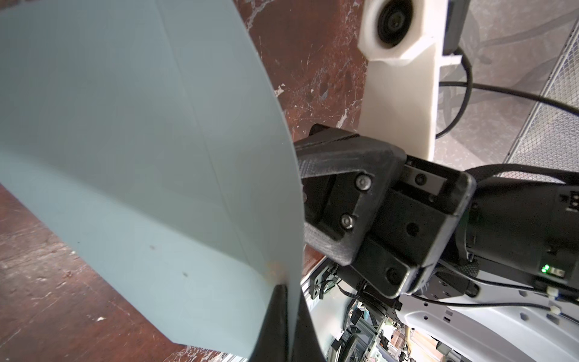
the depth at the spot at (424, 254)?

Roughly 0.098 metres

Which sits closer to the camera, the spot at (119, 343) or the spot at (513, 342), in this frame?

The spot at (119, 343)

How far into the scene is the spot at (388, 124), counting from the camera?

Roughly 0.128 metres

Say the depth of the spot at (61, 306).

Roughly 0.130 metres

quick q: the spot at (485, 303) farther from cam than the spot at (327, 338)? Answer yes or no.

No

